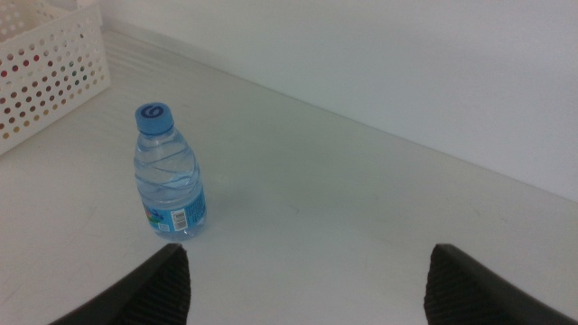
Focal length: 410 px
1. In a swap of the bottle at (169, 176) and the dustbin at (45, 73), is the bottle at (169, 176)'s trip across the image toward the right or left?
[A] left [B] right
[A] left
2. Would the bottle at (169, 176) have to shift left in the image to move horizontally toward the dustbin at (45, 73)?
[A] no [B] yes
[B] yes
